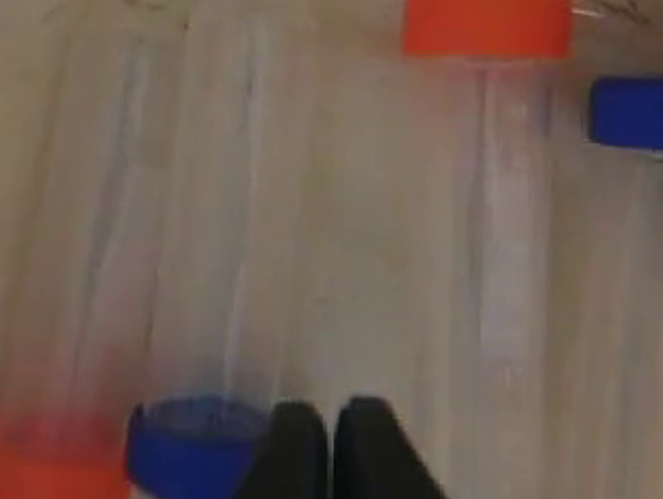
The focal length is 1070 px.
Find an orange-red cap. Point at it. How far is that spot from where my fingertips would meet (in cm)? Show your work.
Where the fingertips would meet: at (332, 480), depth ≈ 12.0 cm
Orange-red cap: at (449, 22), depth ≈ 22.1 cm
Ahead = object depth − fingertip depth = 22.1 − 12.0 = 10.1 cm
Right of the fingertips ≈ 2.4 cm
Down from the fingertips ≈ -6.8 cm
Total distance = √(ahead² + right² + down²) = √(10.1² + 2.4² + (-6.8)²) = 12.4 cm
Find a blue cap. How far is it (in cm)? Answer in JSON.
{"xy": [193, 445], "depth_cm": 25.1}
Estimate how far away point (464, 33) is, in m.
0.220
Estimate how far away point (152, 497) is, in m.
0.259
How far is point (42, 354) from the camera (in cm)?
26.1
